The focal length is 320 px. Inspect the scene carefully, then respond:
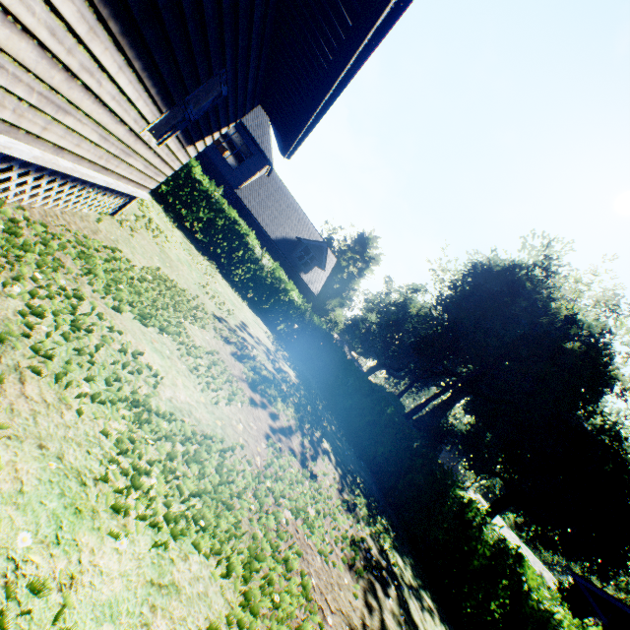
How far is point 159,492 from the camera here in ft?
9.10

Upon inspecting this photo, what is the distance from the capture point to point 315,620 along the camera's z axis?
3.32 meters

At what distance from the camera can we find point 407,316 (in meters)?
69.7

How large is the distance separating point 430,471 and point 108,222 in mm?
11969

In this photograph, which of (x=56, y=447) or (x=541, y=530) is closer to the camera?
(x=56, y=447)

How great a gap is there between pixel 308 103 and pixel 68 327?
15.3 feet

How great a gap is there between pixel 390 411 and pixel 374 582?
9.32 metres

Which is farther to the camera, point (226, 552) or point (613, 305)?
point (613, 305)

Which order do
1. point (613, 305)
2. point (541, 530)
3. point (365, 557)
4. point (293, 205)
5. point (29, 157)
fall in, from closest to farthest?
point (29, 157) < point (365, 557) < point (293, 205) < point (613, 305) < point (541, 530)

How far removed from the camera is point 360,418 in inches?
572

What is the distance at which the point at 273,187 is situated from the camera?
2791 centimetres

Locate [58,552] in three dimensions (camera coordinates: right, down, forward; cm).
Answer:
(-153, 142, 188)

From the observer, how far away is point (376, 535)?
692 centimetres

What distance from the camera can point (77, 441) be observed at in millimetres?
2467

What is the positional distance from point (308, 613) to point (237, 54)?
717 centimetres

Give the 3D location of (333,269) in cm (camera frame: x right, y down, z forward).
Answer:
(367, -924, 6356)

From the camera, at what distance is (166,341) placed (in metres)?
5.01

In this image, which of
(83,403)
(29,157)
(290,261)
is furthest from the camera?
(290,261)

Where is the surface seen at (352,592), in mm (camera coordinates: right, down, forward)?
(529, 3869, 4398)

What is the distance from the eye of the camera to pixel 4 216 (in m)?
3.69

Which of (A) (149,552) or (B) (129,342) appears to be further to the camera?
(B) (129,342)

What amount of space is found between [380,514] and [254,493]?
242 inches

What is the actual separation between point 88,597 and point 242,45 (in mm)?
6081
